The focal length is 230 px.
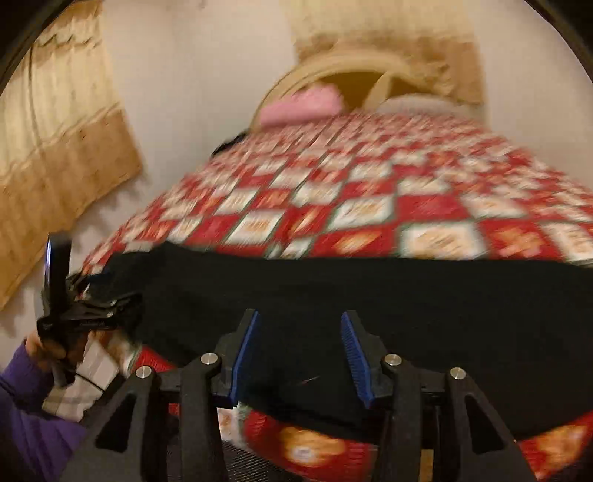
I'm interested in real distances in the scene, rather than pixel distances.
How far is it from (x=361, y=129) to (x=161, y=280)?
36.69 inches

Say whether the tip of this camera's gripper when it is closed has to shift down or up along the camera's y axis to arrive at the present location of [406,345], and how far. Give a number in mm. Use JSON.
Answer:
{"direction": "down", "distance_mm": 23}

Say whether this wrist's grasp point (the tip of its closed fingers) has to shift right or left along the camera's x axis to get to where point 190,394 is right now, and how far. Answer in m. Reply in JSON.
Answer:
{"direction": "left", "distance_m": 0.035}

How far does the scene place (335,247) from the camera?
0.25 meters

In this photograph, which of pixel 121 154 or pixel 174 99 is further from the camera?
pixel 174 99

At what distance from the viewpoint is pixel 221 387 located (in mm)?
64

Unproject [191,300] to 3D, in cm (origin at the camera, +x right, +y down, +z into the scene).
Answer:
(-11.7, 4.9, 22.6)

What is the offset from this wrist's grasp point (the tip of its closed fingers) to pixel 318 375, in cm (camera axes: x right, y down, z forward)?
(1.2, 4.6, 1.3)

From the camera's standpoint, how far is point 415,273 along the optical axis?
17.5 cm

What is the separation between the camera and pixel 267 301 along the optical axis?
207 millimetres

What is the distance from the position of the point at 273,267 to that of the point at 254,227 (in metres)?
0.14

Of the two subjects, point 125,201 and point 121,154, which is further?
point 125,201

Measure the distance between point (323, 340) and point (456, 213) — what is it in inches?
8.37

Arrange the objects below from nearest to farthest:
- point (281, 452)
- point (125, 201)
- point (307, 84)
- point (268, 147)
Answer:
point (281, 452) → point (268, 147) → point (125, 201) → point (307, 84)

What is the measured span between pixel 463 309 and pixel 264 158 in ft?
2.44

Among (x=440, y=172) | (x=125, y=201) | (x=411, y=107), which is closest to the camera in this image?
(x=440, y=172)

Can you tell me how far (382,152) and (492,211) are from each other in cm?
39.8

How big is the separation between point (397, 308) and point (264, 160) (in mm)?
649

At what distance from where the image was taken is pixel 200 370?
0.07 meters

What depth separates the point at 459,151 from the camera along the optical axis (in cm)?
48.9

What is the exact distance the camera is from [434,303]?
0.15 meters

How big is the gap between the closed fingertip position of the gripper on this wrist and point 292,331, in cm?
5.2

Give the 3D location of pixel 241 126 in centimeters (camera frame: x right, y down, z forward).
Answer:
(-54.5, -121.9, 186.7)

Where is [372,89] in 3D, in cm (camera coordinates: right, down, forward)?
(55.4, -125.8, 133.0)

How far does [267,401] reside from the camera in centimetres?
14.0

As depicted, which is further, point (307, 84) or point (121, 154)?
point (307, 84)

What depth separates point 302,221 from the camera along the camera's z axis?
0.34 metres
